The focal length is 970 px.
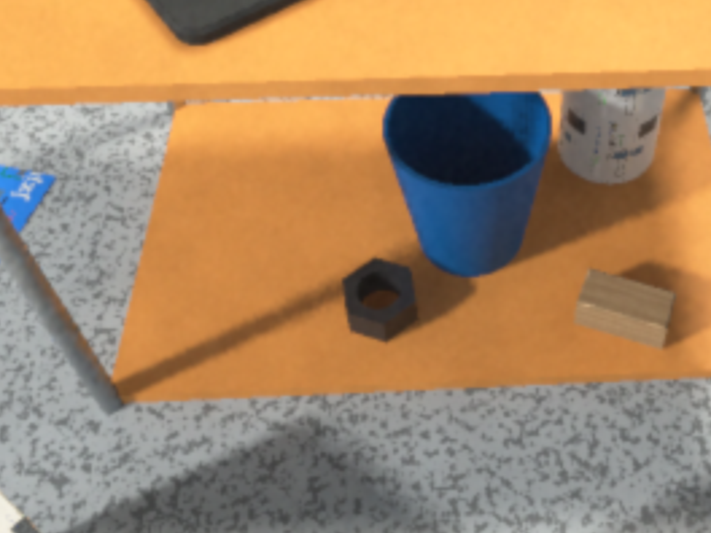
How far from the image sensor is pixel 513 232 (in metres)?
0.541

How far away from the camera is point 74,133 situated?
685 mm

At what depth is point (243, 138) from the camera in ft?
2.145

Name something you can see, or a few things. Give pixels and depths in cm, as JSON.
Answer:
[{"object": "cup", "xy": [469, 154], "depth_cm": 58.1}]

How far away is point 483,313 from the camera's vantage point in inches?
22.05

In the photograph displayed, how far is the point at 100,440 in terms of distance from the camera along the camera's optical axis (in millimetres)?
559

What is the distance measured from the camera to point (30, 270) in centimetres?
45.5

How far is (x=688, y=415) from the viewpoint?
20.49 inches

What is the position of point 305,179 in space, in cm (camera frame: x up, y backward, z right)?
(5.6, -62.9, -3.1)

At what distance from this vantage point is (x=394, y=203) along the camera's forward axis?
0.611 metres

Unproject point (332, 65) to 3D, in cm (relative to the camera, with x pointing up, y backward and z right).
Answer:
(7.2, -35.3, -0.8)
